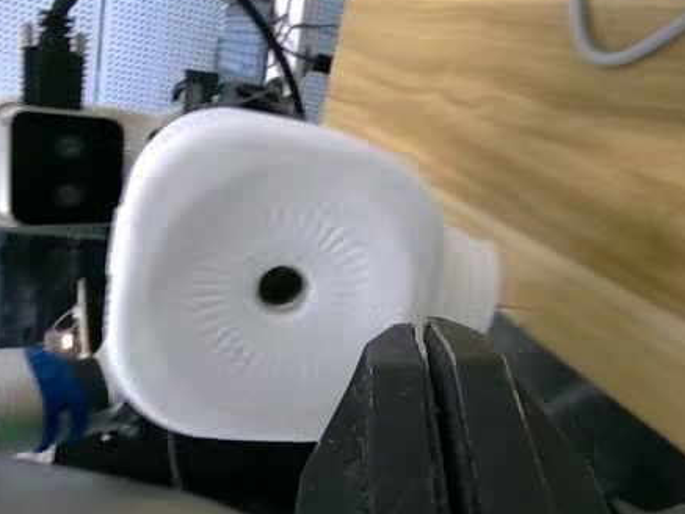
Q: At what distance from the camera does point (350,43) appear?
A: 63.6cm, roughly.
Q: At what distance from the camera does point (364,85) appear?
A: 60.3cm, roughly.
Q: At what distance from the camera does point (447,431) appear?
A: 6.8cm, roughly.
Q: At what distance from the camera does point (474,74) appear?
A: 44.3cm, roughly.
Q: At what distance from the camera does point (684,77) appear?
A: 28.8cm, roughly.
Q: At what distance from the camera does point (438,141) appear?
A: 48.1cm, roughly.
